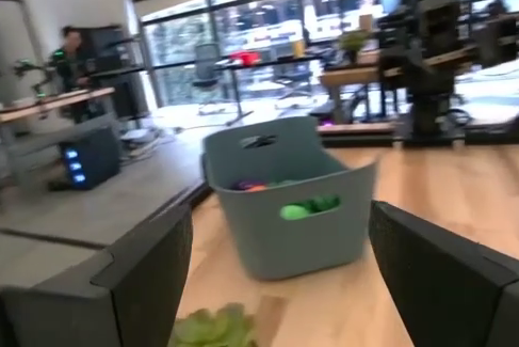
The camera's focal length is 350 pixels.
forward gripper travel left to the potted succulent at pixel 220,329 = 3.1 inches.
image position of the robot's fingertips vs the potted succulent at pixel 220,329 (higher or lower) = Higher.
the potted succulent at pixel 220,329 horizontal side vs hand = Left.
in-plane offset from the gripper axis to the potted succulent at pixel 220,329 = Left by 1.1 inches, down by 5.1 inches.
